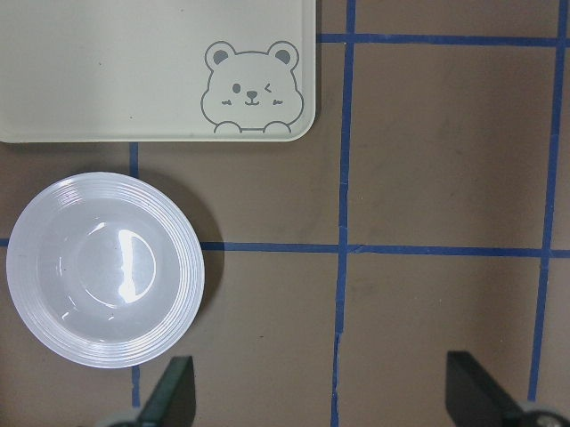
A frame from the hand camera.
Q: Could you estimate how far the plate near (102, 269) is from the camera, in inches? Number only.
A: 19.2
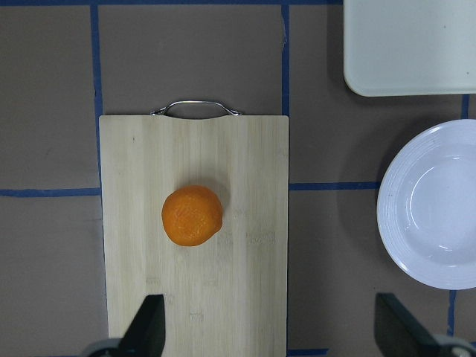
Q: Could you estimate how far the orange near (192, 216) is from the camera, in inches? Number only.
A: 15.3
